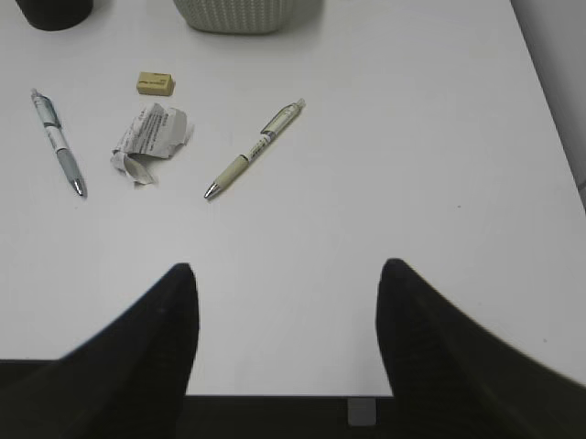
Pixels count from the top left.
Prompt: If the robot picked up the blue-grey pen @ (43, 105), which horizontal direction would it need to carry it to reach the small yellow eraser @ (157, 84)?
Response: right

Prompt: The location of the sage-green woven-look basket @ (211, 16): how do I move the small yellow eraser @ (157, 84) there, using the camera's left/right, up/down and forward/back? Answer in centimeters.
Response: 5.0 to the right, then 7.9 up, then 2.3 forward

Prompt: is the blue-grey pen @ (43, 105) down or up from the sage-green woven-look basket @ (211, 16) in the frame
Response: down

